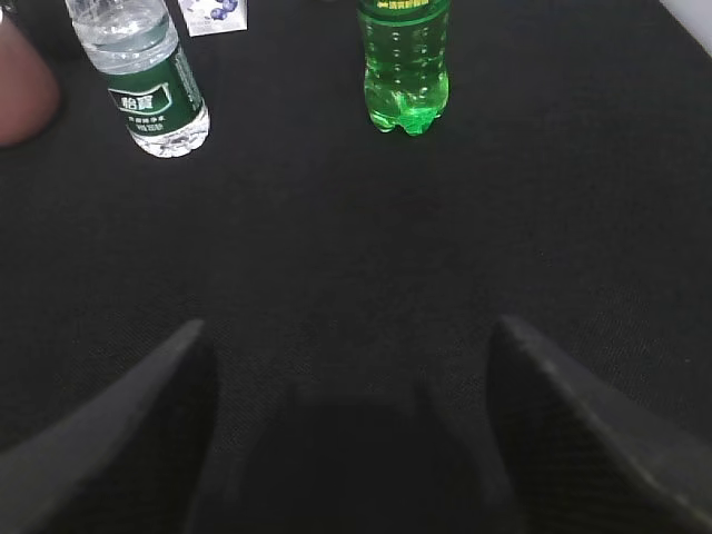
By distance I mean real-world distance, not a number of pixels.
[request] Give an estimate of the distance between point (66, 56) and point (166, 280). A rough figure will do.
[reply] 28cm.
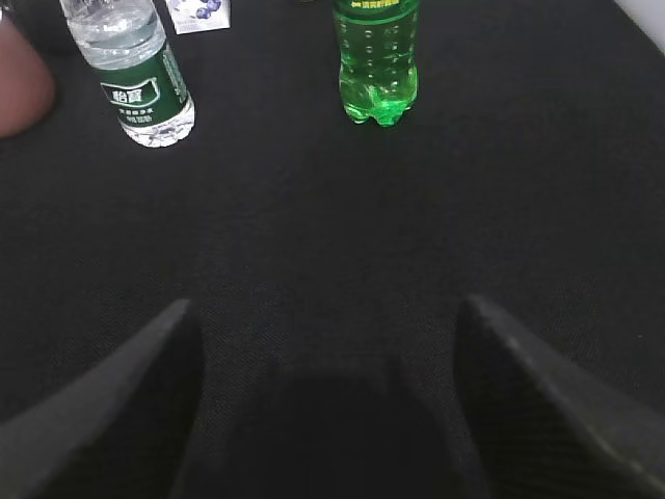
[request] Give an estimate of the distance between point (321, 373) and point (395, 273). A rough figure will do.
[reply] 7cm.
